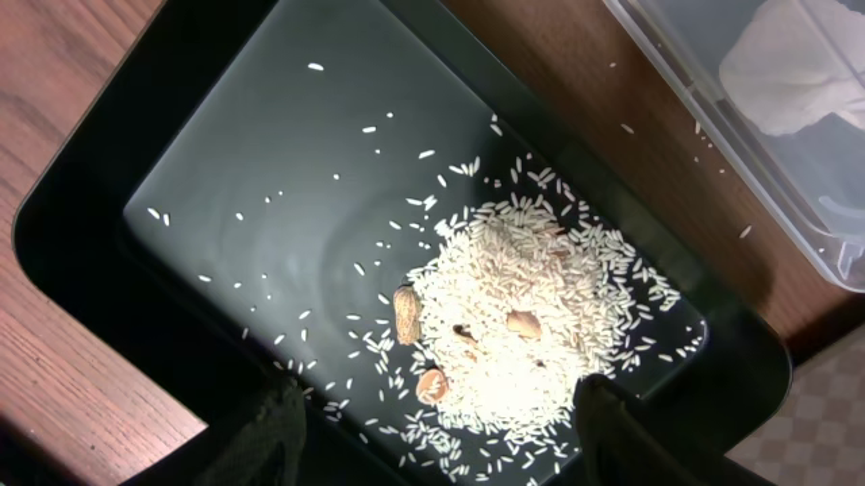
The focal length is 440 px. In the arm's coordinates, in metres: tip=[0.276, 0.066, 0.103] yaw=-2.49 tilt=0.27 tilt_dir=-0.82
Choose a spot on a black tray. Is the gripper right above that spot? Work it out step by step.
Black tray: pixel (112, 265)
Where the gripper would land: (440, 273)
Gap right in the image: about -0.153 m
Gap up in the image: about 0.001 m
Image right, in the arm's axes = (cos(yaw), sin(yaw)) = (cos(-2.49), sin(-2.49)) = (-0.795, -0.606)
Image up, in the arm's axes = (-sin(yaw), cos(yaw)) = (0.606, -0.795)
Move = gap right * image right + gap up * image up = -0.153 * (-0.795, -0.606) + 0.001 * (0.606, -0.795) = (0.122, 0.092) m
New position = tip + move = (0.276, 0.066) + (0.122, 0.092) = (0.398, 0.158) m
Distance to move = sqrt(0.122^2 + 0.092^2) = 0.153 m
Lined up (within 0.02 m)? 0.153 >= 0.02, so no
